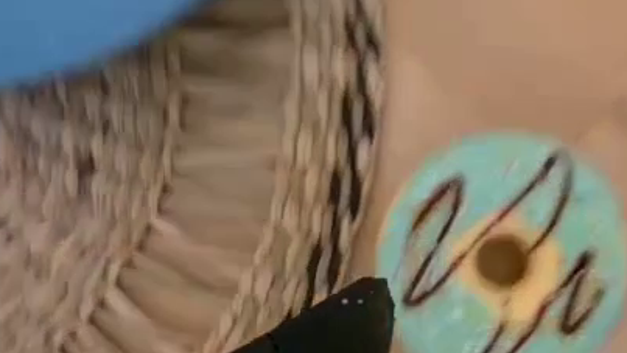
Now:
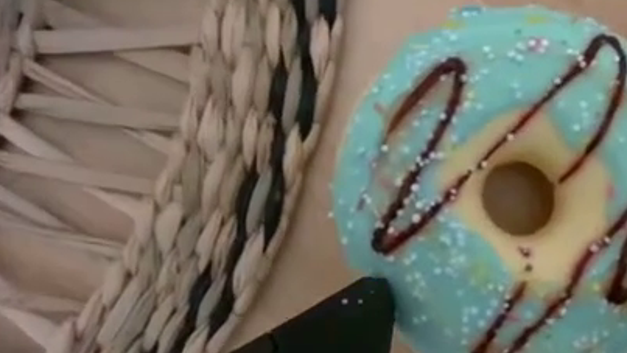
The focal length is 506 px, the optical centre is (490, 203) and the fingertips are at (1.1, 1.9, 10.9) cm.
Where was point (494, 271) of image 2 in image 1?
[484, 316]
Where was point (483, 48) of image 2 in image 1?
[473, 169]
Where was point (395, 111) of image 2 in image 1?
[418, 213]
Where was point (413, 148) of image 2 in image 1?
[430, 237]
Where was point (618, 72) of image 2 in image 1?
[565, 182]
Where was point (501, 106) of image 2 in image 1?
[487, 207]
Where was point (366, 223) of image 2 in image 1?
[399, 287]
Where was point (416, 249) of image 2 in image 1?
[433, 303]
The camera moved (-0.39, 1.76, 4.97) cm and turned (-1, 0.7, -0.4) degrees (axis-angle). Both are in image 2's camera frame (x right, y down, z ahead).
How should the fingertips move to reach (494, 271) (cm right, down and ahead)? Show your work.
Same point in image 1: (484, 316)
Lens distortion: small
With the camera's turn undone = (484, 316) rotated by (1, -0.7, 0.4) degrees = (477, 307)
Disparity in y = 307 − 271 = 36 px
Pixels from centre = 307 − 203 = 104 px
Depth = (focal length × move down − pixels from centre × move ahead) / disparity = (506 × 1.76 − 104 × 4.97) / 36 = (890.56 − 516.88) / 36 = 373.68 / 36 = 10.4 cm
Right of the camera = (x − centre x) × depth / focal length = (494 − 490) × 10.4 / 506 = 0.1 cm
Down from the camera = (y − centre y) × depth / focal length = (271 − 203) × 10.4 / 506 = 1.4 cm
Offset = (right, down, depth) − fingertips = (0.1, 1.4, 10.4) − (1.1, 1.9, 10.9) = (-1.0, -0.5, -0.5) cm
If I closed now, would that point be between the fingertips? yes
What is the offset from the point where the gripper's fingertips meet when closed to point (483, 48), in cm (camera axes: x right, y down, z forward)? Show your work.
Same point in image 1: (473, 169)
Lens distortion: small
With the camera's turn undone = (473, 169) rotated by (1, -0.7, 0.4) degrees = (467, 160)
Disparity in y = 160 − 48 = 112 px
Pixels from centre = 160 − 203 = -43 px
Depth = (focal length × move down − pixels from centre × move ahead) / disparity = (506 × 1.76 − (-43) × 4.97) / 112 = (890.56 − (-213.71)) / 112 = 1104.27 / 112 = 9.9 cm
Right of the camera = (x − centre x) × depth / focal length = (483 − 490) × 9.9 / 506 = -0.1 cm
Down from the camera = (y − centre y) × depth / focal length = (48 − 203) × 9.9 / 506 = -3.0 cm
Offset = (right, down, depth) − fingertips = (-0.1, -3.0, 9.9) − (1.1, 1.9, 10.9) = (-1.2, -4.9, -1.0) cm
If I closed now, would that point be between the fingertips? no
